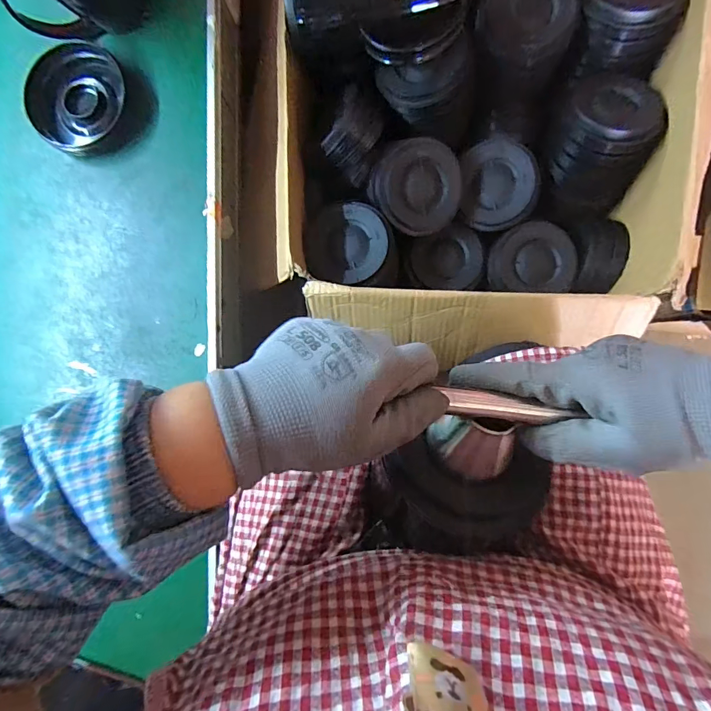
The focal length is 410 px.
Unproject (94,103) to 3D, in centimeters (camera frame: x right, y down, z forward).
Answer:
(-31.0, -30.0, 49.4)

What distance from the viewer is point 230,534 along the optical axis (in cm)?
40.1

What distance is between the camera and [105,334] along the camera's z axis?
0.495 meters

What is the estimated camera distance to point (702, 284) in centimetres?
79.2

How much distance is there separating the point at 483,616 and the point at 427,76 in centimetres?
58.9

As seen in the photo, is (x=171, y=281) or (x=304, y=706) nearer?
(x=304, y=706)

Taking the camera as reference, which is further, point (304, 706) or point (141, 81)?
point (141, 81)

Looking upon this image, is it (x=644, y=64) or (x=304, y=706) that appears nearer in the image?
(x=304, y=706)

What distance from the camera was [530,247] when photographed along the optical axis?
1.975 feet

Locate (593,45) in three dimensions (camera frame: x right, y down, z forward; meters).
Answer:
(0.315, -0.410, 0.550)

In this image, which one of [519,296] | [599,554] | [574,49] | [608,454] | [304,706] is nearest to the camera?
[304,706]

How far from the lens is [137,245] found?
1.640 ft

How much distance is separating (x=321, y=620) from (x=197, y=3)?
63.5cm

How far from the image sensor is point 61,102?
19.17 inches

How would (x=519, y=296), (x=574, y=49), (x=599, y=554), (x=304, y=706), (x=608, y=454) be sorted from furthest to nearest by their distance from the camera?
(x=574, y=49) > (x=519, y=296) > (x=599, y=554) > (x=608, y=454) > (x=304, y=706)

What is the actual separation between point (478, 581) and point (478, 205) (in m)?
0.520

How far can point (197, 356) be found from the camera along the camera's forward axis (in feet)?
1.595

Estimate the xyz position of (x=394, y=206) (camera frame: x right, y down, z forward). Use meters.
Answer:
(0.052, -0.200, 0.557)

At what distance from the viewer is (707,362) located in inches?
8.99

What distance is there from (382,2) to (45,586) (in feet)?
2.353

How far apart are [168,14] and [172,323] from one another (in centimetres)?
36.2

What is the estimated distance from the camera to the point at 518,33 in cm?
53.7

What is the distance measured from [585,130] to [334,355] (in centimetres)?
52.6
